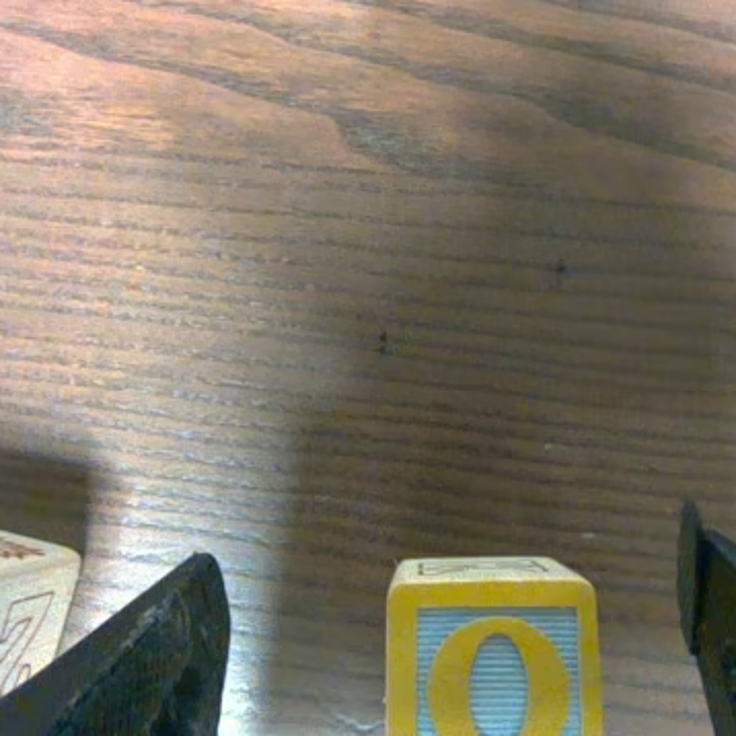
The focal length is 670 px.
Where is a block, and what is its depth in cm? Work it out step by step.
Position in the image: (494, 654)
Endpoints: (387, 646), (597, 646)
Apparent size = 597 - 387 = 210 px
True size: about 2.9 cm
Depth = focal length * true size / apparent size = 670 * 2.9 / 210 = 9.3 cm
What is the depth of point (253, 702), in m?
0.12
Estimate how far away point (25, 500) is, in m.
0.12
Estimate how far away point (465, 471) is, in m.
0.13
